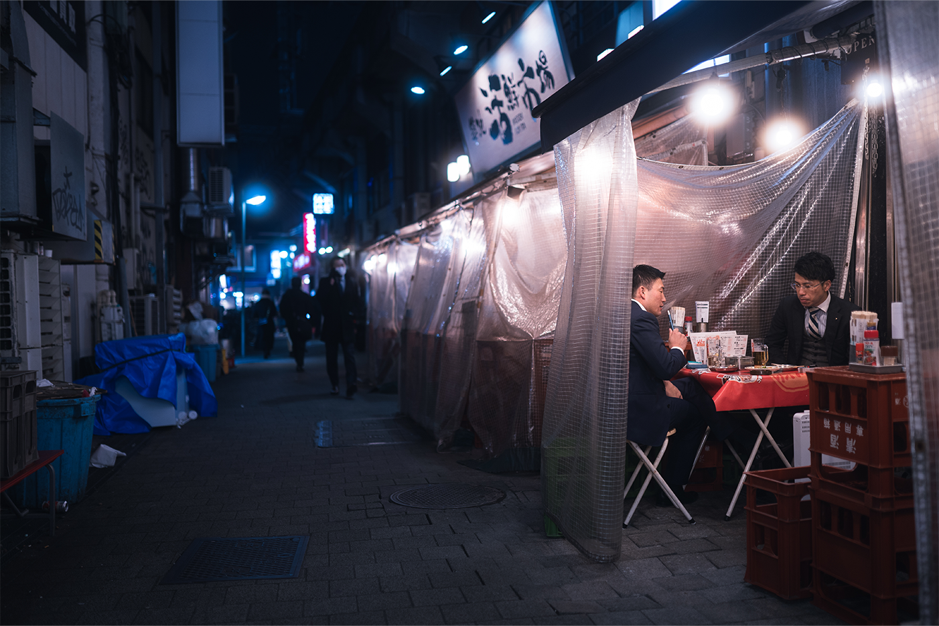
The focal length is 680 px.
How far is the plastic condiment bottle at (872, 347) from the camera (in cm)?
362.5
